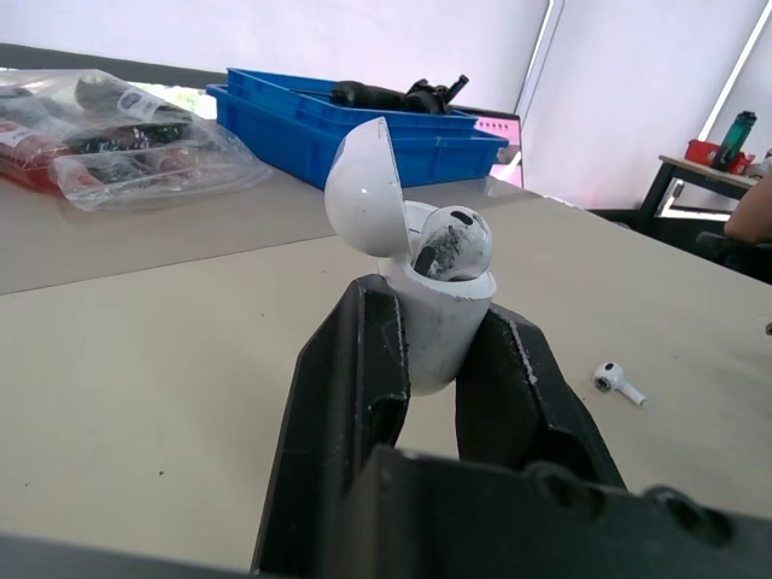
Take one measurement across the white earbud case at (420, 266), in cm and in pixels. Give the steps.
Actual size ≈ 4.5 cm
Endpoints: (353, 129), (464, 357)
Size in pixels = √((464 - 353)² + (357 - 129)²) = 254 px
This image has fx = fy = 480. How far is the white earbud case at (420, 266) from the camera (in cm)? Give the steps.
Distance = focal length · actual size / size in pixels = 480 · 4.5 / 254 = 8.5 cm
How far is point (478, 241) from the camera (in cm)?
7.7
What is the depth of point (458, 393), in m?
0.088
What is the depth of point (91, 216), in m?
0.334
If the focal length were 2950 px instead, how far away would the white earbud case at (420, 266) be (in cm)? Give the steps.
Distance = focal length · actual size / size in pixels = 2950 · 4.5 / 254 = 52.3 cm
